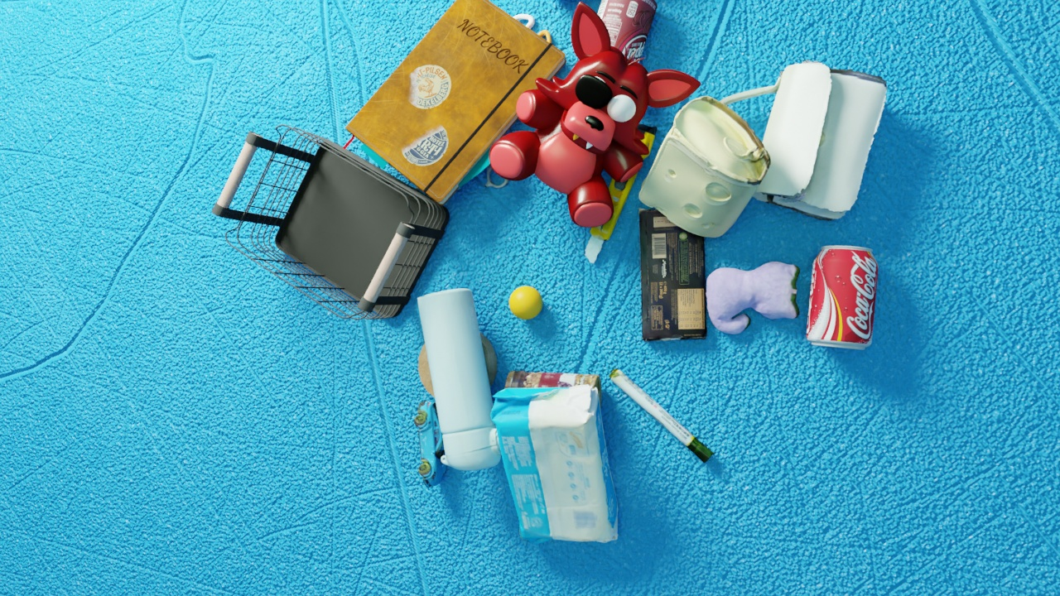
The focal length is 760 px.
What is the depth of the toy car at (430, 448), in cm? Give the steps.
Edges: (425, 400), (433, 485)
True size ≈ 10.4 cm
Size in the image = √((433 - 425)² + (485 - 400)²) = 85 px
Distance from the camera = focal length × true size / size in the image = 760 × 10.4 / 85 = 93.0 cm
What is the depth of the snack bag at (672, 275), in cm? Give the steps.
Edges: (656, 210), (659, 340)
True size ≈ 14.9 cm
Size in the image = √((659 - 656)² + (340 - 210)²) = 130 px
Distance from the camera = focal length × true size / size in the image = 760 × 14.9 / 130 = 87.1 cm
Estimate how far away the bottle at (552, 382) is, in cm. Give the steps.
Edges: (506, 377), (601, 384)
True size ≈ 11.0 cm
Size in the image = √((601 - 506)² + (384 - 377)²) = 95 px
Distance from the camera = focal length × true size / size in the image = 760 × 11.0 / 95 = 88.0 cm
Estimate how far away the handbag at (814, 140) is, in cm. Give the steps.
Edges: (720, 100), (885, 100)
True size ≈ 17.8 cm
Size in the image = 885 - 720 = 165 px
Distance from the camera = focal length × true size / size in the image = 760 × 17.8 / 165 = 82.0 cm
